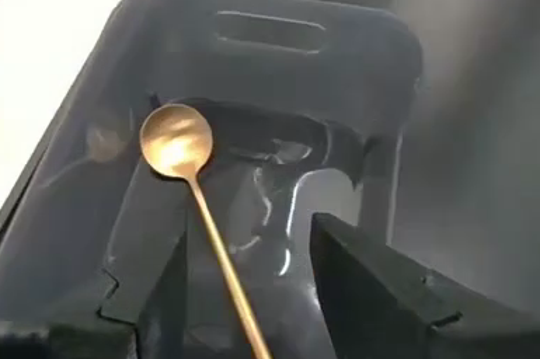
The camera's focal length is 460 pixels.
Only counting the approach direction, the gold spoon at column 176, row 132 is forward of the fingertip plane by 138 millimetres.
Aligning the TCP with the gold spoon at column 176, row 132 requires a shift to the left.
